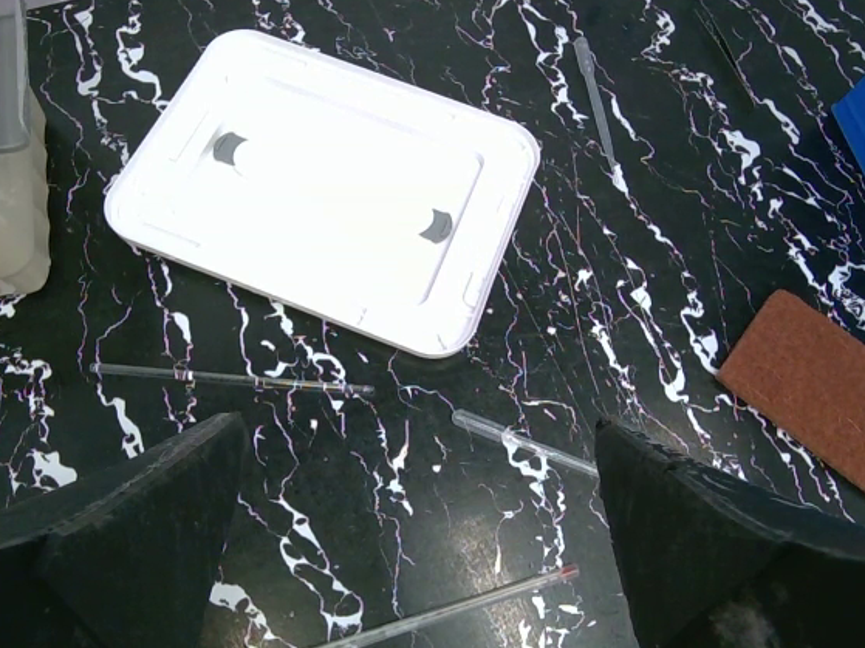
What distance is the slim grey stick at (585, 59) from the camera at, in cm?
55.0
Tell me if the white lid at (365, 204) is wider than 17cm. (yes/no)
Yes.
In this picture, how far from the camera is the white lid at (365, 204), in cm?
47.7
